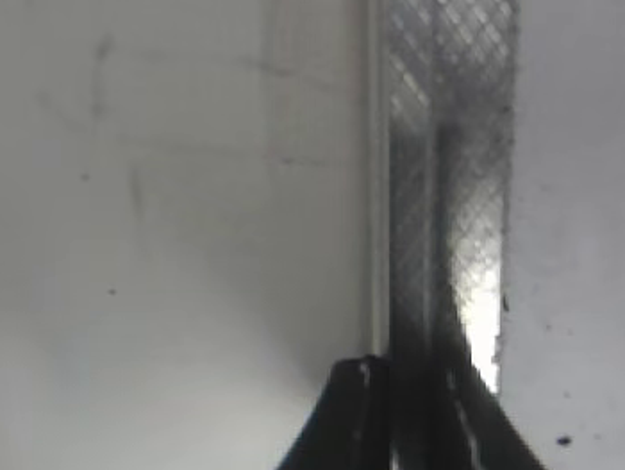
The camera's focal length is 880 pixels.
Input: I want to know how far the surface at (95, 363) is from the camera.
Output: 12.3 centimeters.
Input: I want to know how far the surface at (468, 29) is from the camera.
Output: 10.8 centimeters.
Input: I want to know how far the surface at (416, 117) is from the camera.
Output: 11.1 centimeters.
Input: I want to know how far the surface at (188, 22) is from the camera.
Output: 10.7 centimeters.
